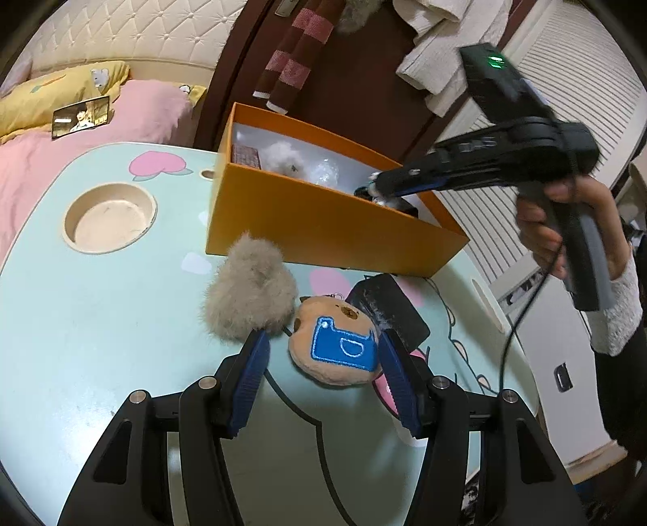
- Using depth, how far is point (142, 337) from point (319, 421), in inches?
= 4.1
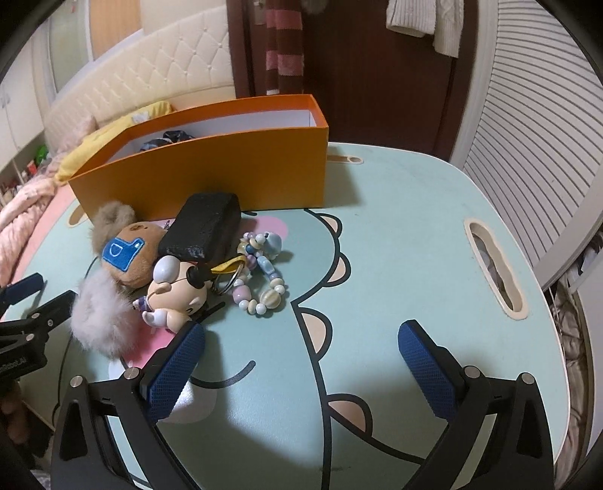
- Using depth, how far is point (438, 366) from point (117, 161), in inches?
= 9.2
